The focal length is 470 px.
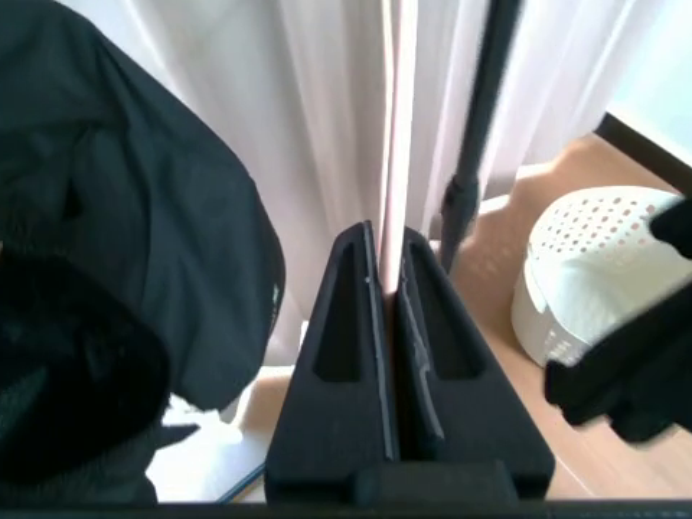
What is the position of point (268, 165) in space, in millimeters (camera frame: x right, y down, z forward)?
(-104, -130, 650)

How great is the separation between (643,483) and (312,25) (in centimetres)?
115.1

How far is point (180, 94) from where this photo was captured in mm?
504

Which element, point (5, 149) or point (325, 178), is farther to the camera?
point (325, 178)

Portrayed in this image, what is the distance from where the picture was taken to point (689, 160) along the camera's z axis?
1.340 m

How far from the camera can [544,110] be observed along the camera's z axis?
1.122 metres

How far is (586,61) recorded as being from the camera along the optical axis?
1.068m

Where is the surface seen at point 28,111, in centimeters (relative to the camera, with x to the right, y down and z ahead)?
(-16.9, -7.9, 25.1)

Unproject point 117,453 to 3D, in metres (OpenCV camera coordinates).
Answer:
(-0.112, 0.096, 0.232)

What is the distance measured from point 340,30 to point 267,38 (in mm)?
169

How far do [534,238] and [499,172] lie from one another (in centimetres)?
26.2

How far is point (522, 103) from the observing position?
3.330ft

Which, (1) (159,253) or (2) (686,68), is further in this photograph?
(2) (686,68)

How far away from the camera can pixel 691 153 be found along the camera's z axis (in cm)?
132.5

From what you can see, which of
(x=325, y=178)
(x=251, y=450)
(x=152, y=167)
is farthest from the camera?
(x=251, y=450)

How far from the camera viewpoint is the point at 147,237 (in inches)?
15.86

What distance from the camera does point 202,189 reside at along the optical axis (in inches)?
16.70

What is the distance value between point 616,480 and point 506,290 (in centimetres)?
51.3

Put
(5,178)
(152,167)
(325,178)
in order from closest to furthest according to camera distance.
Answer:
(5,178)
(152,167)
(325,178)

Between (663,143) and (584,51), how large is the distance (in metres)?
0.547

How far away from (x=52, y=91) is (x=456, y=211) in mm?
339

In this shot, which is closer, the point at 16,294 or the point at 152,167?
the point at 16,294

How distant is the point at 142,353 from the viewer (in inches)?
10.88
